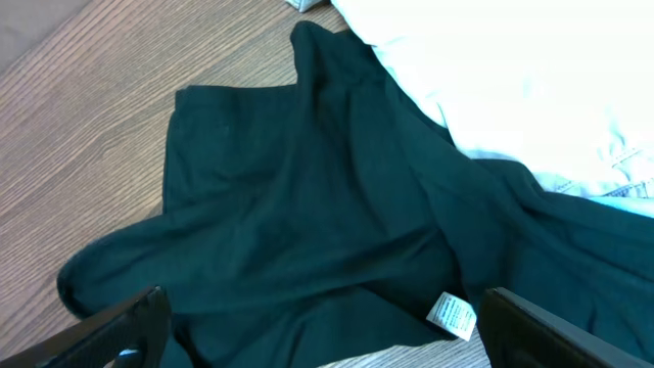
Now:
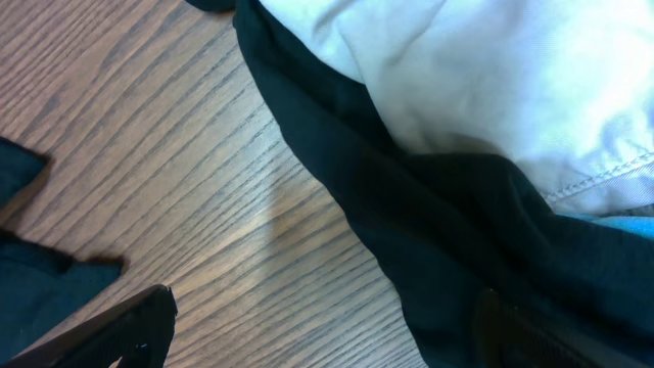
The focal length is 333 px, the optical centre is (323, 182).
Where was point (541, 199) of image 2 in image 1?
[538, 188]
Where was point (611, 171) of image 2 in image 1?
[577, 177]
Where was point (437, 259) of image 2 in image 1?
[483, 228]
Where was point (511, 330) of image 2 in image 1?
on the gripper
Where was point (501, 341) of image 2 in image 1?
on the gripper
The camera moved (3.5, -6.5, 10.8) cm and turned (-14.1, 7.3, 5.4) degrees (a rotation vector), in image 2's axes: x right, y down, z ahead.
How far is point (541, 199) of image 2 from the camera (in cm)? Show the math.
Match in image 1: (538, 188)
Lens distortion: small
Corrected for the turn = (538, 188) rotated by (14.1, -7.3, -5.4) degrees = (484, 89)
Parallax in y = 89 − 199 = -110 px
Pixels from centre = 89 − 182 = -93 px
Depth = (focal length × move down − pixels from centre × move ahead) ÷ parallax = (333 × (-6.5) − (-93) × 10.8) ÷ (-110) = (-2164.5 − (-1004.4)) ÷ (-110) = -1160.1 ÷ (-110) = 10.5 cm
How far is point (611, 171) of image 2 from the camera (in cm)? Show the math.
Match in image 1: (577, 177)
Lens distortion: small
Corrected for the turn = (577, 177) rotated by (14.1, -7.3, -5.4) degrees = (519, 76)
Parallax in y = 76 − 171 = -95 px
Pixels from centre = 76 − 182 = -106 px
Depth = (focal length × move down − pixels from centre × move ahead) ÷ parallax = (333 × (-6.5) − (-106) × 10.8) ÷ (-95) = (-2164.5 − (-1144.8)) ÷ (-95) = -1019.7 ÷ (-95) = 10.7 cm
